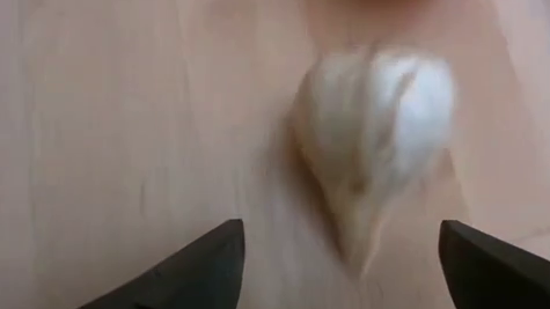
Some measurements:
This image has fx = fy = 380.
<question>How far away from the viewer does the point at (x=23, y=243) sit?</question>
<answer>106 mm</answer>
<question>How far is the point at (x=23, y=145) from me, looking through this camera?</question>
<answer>113 mm</answer>
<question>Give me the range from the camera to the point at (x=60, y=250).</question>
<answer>107 mm</answer>
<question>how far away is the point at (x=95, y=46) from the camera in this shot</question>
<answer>126 mm</answer>
